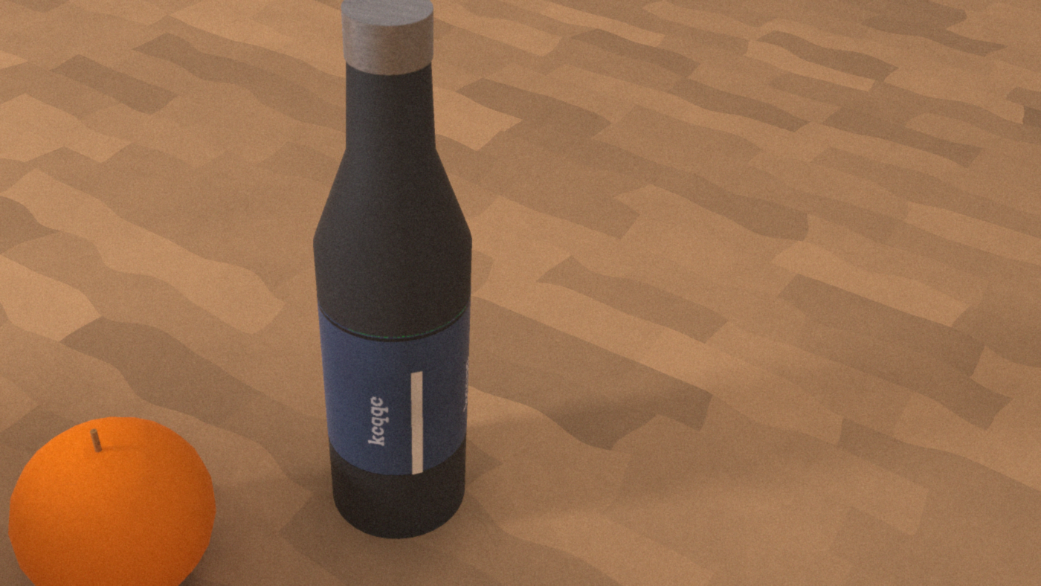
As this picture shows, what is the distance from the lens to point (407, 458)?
44.2 centimetres

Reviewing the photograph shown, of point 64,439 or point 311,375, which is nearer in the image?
point 64,439

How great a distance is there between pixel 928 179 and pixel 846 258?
4.92 inches

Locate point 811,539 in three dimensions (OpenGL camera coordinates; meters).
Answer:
(0.130, -0.110, -0.484)

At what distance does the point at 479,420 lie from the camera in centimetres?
53.3

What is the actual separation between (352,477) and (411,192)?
14.0 centimetres

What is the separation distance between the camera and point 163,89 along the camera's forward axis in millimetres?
781

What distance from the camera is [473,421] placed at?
1.745ft

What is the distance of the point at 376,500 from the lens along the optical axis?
458 mm

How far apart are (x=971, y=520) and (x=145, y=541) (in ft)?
1.177

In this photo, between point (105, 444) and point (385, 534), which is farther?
point (385, 534)

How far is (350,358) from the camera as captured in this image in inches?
16.27

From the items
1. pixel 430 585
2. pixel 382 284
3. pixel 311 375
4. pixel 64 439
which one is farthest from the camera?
pixel 311 375

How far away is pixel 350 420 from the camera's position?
435 mm

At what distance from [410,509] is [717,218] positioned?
31.5cm

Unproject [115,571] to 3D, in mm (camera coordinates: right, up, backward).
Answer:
(-149, -102, -398)

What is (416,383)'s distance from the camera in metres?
0.419
